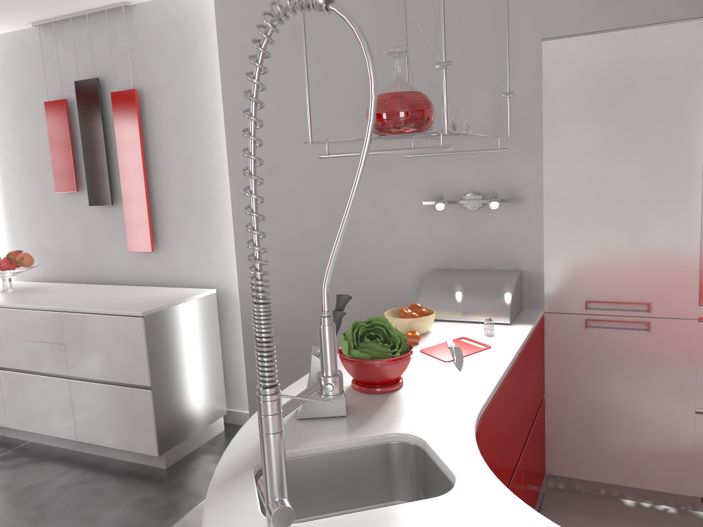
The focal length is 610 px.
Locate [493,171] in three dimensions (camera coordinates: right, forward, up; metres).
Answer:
(0.63, 2.72, 0.41)

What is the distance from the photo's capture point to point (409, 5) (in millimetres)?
2756

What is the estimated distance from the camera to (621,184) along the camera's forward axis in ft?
8.21

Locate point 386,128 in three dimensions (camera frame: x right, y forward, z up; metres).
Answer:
(0.11, 1.82, 0.40)

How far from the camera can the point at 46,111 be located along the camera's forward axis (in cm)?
404

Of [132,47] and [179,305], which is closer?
[179,305]

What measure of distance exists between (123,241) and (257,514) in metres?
3.18

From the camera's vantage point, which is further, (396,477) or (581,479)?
(581,479)

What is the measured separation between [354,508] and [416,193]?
169 cm

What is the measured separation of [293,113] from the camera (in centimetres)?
309

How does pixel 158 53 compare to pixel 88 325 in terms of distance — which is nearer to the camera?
pixel 88 325

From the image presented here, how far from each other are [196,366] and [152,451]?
0.52 metres

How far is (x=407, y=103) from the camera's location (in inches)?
70.5

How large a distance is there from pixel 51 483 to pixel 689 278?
3.23 metres

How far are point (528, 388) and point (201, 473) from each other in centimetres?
182

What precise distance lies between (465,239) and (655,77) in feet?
3.30

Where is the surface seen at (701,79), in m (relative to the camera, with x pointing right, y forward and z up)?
(1.34, 2.33, 0.70)

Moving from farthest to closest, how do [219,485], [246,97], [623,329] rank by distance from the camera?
[623,329], [219,485], [246,97]

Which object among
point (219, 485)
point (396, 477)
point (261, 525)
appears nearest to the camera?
point (261, 525)

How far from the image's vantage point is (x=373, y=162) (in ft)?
9.68

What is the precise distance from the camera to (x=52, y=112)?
401 centimetres

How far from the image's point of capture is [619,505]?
2.71 metres

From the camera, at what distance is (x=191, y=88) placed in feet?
11.8
